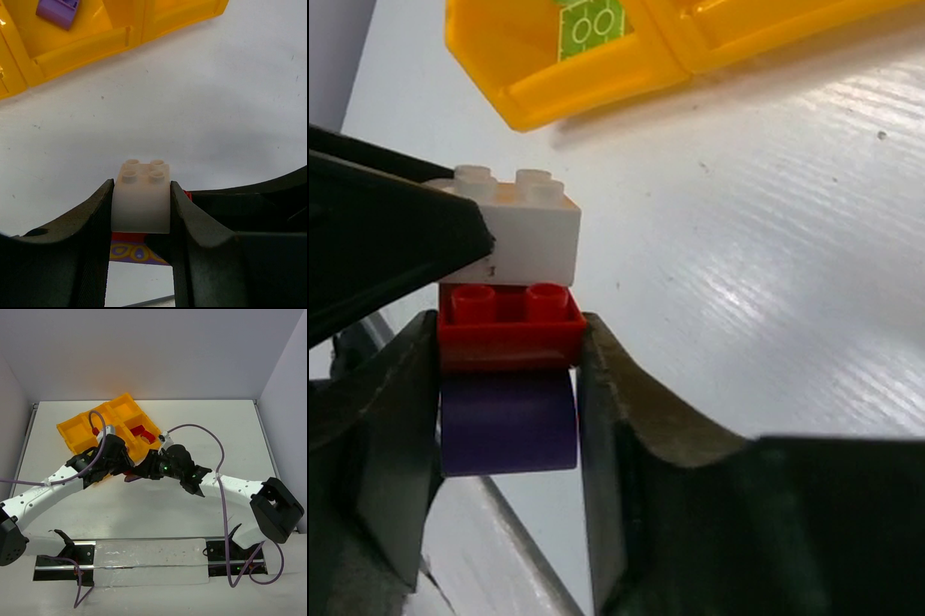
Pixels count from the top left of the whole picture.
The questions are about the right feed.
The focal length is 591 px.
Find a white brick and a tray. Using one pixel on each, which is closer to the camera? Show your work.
White brick: at (524, 230), depth ≈ 13.6 cm
Tray: at (551, 92), depth ≈ 31.1 cm
Depths: 13.6 < 31.1
Answer: white brick
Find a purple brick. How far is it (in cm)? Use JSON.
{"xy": [509, 426], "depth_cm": 12.7}
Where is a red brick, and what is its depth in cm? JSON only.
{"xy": [510, 325], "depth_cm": 12.7}
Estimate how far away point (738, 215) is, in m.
0.27
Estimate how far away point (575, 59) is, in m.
0.29
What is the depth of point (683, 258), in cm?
28.7
